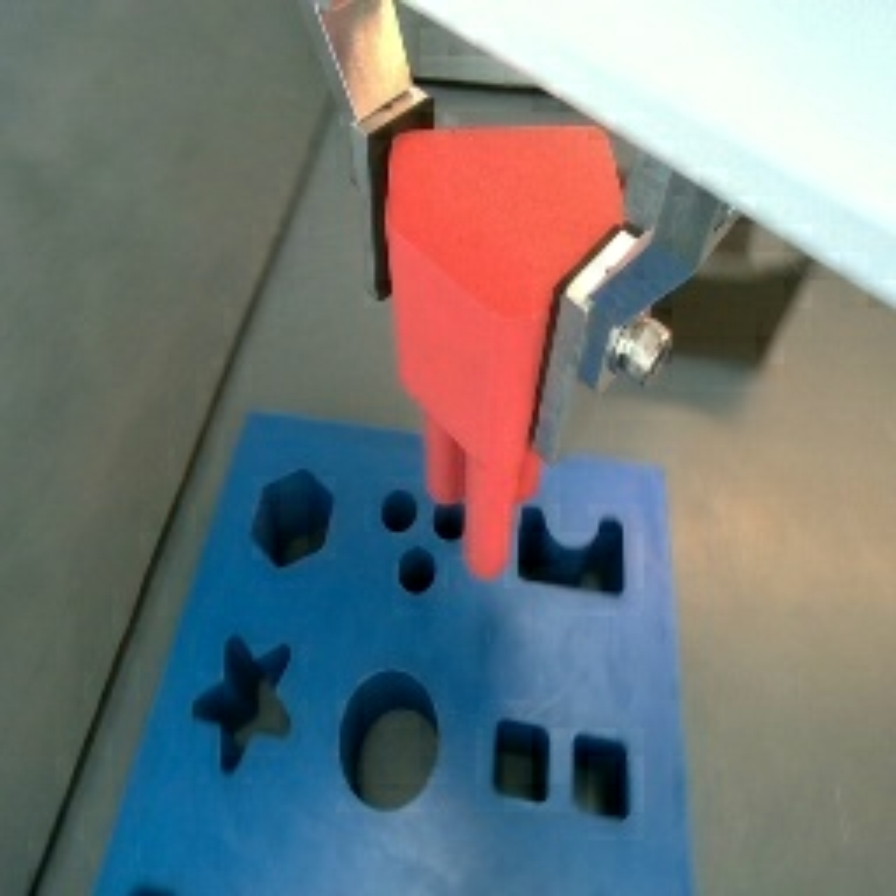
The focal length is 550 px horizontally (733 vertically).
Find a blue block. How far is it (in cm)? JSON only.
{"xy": [327, 582], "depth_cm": 26.8}
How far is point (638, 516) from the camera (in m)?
0.28
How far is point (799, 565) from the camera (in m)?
0.32
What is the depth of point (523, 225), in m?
0.13
